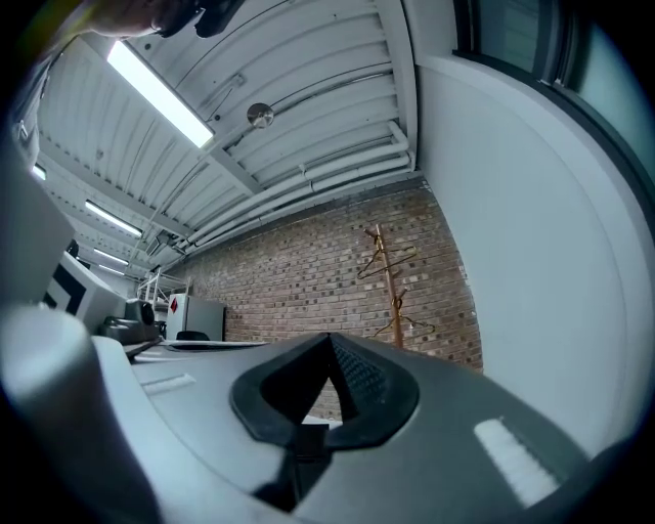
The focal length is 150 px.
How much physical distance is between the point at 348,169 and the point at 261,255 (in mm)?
1359

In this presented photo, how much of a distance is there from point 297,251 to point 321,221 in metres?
0.408

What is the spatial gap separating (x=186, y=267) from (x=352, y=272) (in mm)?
3474

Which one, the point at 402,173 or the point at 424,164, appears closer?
the point at 424,164

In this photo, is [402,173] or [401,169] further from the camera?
[402,173]

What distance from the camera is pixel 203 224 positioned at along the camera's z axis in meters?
2.292

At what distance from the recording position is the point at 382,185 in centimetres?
149.8

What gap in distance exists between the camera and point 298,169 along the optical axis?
1.623 meters

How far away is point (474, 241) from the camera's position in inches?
31.59

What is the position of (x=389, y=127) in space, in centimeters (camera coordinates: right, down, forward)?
(57.6, -128.4, 117.9)

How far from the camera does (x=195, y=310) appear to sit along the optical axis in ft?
4.341

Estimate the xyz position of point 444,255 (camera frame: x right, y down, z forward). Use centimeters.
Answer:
(91.5, -3.2, 107.1)

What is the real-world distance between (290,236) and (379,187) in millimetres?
1108

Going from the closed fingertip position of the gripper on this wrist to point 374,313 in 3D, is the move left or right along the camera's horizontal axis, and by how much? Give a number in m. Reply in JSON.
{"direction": "right", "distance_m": 0.348}

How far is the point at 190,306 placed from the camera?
1.278 m

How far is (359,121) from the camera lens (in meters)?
1.153

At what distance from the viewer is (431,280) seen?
105.6cm

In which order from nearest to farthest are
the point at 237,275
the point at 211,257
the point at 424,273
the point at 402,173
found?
the point at 424,273 → the point at 402,173 → the point at 237,275 → the point at 211,257

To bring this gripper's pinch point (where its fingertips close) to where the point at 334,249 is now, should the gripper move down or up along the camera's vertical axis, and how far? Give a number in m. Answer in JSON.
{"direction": "up", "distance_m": 0.149}

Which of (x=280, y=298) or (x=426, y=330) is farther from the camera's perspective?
(x=280, y=298)

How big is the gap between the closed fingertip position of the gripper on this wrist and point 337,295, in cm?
121.6

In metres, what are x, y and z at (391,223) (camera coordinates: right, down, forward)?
(0.555, -0.324, 1.326)

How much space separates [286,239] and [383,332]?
4.424 ft

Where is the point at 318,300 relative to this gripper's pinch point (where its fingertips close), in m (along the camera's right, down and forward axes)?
(-0.093, 0.310, 1.232)

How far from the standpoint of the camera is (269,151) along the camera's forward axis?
137.2cm

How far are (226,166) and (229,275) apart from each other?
4.511 feet

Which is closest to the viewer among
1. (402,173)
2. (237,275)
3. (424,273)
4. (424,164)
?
(424,273)
